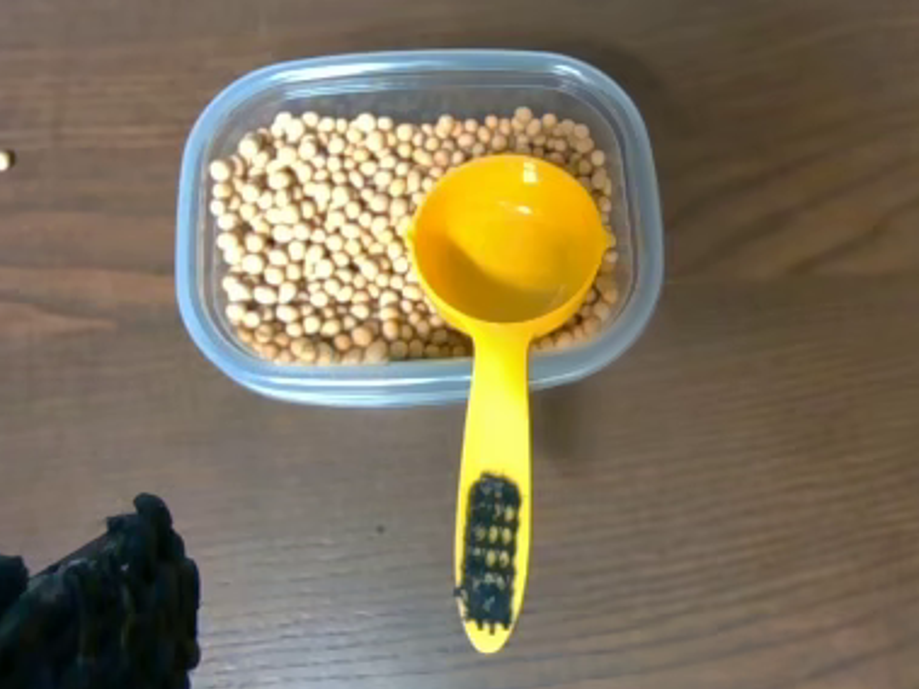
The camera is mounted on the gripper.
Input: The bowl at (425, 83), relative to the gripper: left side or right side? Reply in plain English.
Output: The bowl at (425, 83) lies to the gripper's left.
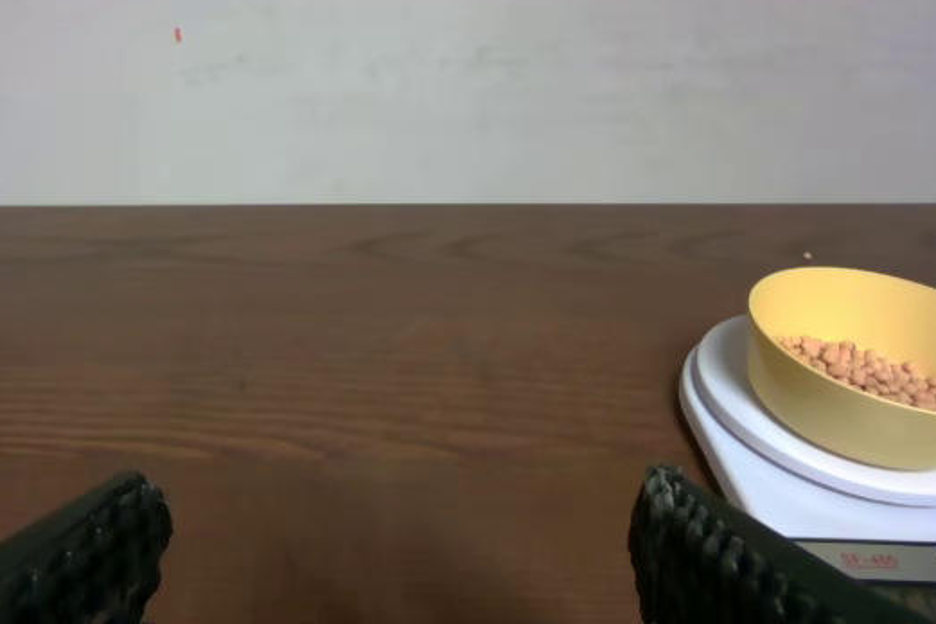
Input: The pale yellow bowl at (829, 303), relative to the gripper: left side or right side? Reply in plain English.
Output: The pale yellow bowl at (829, 303) lies to the gripper's right.
